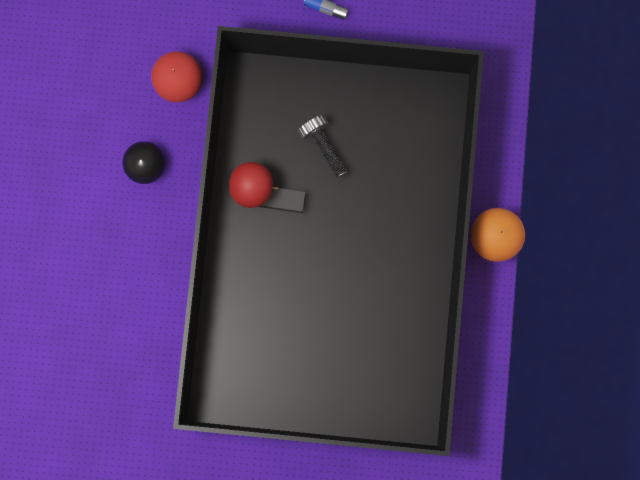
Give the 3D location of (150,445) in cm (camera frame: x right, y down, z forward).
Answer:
(-26.1, 31.7, 181.6)

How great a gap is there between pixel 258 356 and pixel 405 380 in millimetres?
231

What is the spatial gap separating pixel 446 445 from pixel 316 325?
283mm

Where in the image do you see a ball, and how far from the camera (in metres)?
(144,162), 1.797 metres

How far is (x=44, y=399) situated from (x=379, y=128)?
673mm

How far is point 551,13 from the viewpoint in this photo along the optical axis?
278.9 cm

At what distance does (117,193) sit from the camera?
1.86 metres

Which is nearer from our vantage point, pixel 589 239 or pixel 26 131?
pixel 26 131

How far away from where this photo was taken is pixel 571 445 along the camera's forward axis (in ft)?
8.79

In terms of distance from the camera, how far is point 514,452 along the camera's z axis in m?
2.68

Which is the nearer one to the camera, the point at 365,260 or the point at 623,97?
the point at 365,260

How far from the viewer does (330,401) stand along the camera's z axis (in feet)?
5.97

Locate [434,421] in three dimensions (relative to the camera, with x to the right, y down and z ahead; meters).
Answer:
(0.177, 0.280, 1.817)

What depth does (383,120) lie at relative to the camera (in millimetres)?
1868

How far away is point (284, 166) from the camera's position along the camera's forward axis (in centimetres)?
186.0

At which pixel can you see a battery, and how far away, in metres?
[328,8], 1.870 metres

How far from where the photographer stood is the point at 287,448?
1.82 m

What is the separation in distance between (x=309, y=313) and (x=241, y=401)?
0.563ft
